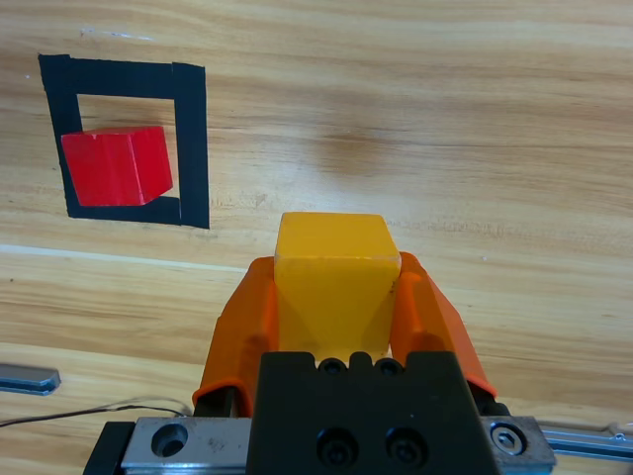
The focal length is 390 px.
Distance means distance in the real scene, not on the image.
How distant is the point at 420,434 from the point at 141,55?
9.75 inches

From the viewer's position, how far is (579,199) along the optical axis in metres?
0.24

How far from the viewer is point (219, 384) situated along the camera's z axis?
0.289ft

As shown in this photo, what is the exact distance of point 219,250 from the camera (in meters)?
0.27

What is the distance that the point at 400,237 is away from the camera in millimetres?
258

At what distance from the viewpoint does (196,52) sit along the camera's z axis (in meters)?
0.22

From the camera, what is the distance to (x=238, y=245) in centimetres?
27.0

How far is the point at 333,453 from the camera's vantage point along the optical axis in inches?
2.62

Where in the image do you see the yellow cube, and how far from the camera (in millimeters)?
[328, 282], 125 millimeters

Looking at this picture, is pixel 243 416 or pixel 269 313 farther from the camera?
pixel 269 313

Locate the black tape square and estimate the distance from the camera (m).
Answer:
(193, 139), 0.243 m

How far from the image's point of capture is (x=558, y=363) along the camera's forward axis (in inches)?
11.36

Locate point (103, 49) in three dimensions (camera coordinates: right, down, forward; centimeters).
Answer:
(-12.6, -11.6, 22.7)

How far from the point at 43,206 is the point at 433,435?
0.30 metres

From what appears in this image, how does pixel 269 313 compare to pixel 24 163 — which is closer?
pixel 269 313

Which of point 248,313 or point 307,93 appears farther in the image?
point 307,93

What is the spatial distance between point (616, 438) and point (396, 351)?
0.30 meters

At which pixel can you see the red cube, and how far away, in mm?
(115, 164), 210 mm

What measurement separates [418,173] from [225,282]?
0.15 meters

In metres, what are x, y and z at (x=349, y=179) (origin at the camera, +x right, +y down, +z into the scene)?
(0.021, -0.042, 0.246)
